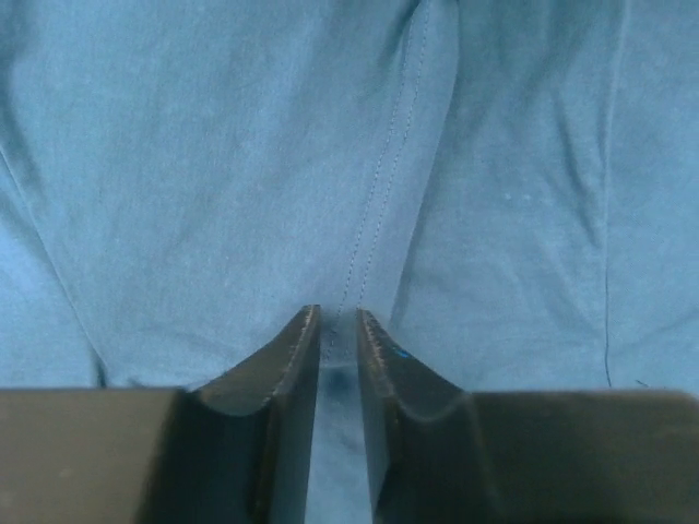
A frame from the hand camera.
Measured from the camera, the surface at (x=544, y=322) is 6 in away.
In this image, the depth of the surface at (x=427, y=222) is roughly 6 in.
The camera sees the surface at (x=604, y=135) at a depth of 6 in.
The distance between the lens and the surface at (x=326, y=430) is 7 in.
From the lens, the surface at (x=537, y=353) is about 6 in away.
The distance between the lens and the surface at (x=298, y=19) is 6 in.
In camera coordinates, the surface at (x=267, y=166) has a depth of 6 in.
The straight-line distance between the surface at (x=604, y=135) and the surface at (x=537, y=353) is 3 in.
